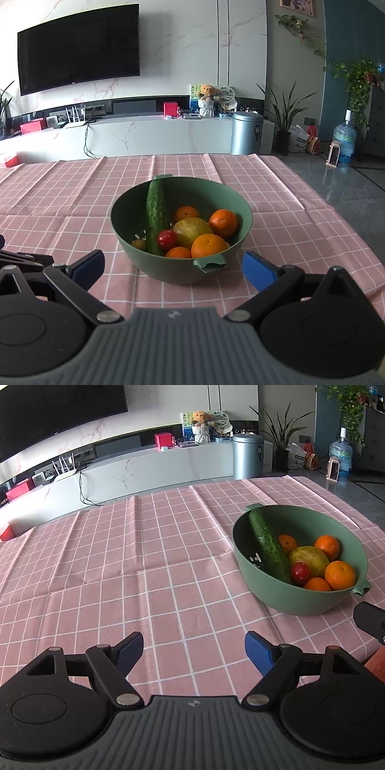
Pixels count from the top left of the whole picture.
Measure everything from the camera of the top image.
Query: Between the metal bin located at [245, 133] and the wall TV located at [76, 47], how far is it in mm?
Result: around 1617 millimeters
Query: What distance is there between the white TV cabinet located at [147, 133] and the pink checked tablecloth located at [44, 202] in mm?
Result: around 1417 millimeters
